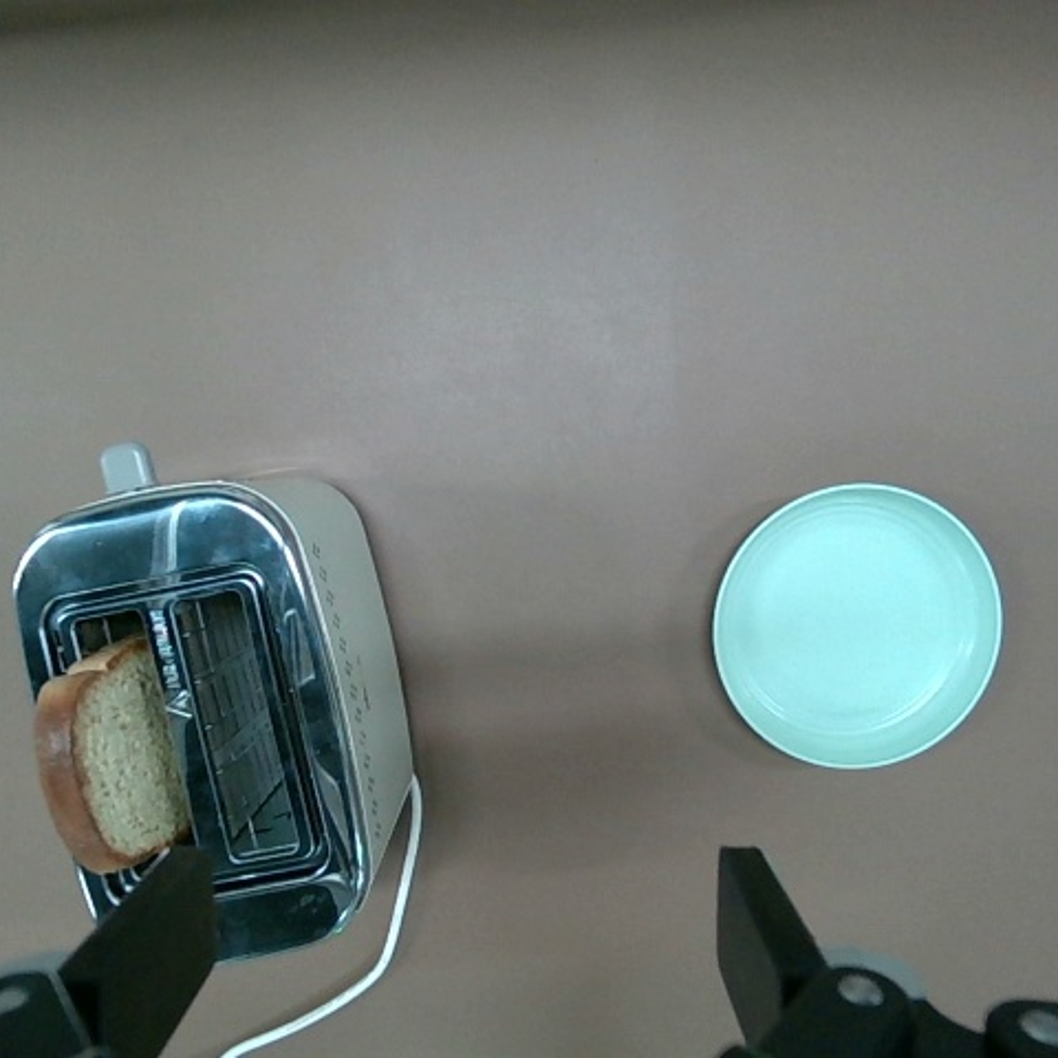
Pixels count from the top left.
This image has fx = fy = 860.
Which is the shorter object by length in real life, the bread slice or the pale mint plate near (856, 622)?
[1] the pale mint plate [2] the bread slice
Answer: 2
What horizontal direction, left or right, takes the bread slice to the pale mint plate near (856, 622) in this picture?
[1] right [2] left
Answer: 1
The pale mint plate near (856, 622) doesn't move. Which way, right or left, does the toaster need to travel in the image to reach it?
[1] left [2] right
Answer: 2
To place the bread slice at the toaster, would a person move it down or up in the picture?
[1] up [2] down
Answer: 1
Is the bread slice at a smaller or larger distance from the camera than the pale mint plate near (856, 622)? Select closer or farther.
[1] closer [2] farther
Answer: 1
